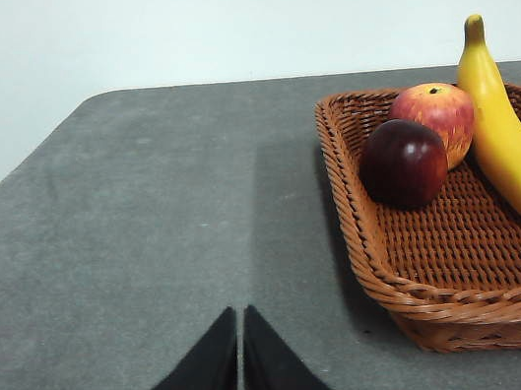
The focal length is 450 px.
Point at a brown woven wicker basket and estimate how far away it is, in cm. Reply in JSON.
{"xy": [455, 266], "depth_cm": 29.2}
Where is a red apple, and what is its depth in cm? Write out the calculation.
Position in the image: (437, 105)
Endpoints: (409, 88), (470, 142)
Apparent size = √((470 - 409)² + (142 - 88)²) = 81 px
Actual size ≈ 6.6 cm
Depth = focal length × actual size / apparent size = 450 × 6.6 / 81 = 36.7 cm
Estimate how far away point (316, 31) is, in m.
0.663
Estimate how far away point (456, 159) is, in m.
0.371
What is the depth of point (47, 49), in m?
0.689
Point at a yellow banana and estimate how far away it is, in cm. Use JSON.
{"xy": [514, 162], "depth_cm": 32.6}
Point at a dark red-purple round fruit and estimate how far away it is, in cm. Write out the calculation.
Position in the image: (403, 171)
Endpoints: (394, 205), (414, 122)
Apparent size = √((414 - 394)² + (205 - 122)²) = 85 px
Actual size ≈ 6.3 cm
Depth = focal length × actual size / apparent size = 450 × 6.3 / 85 = 33.4 cm
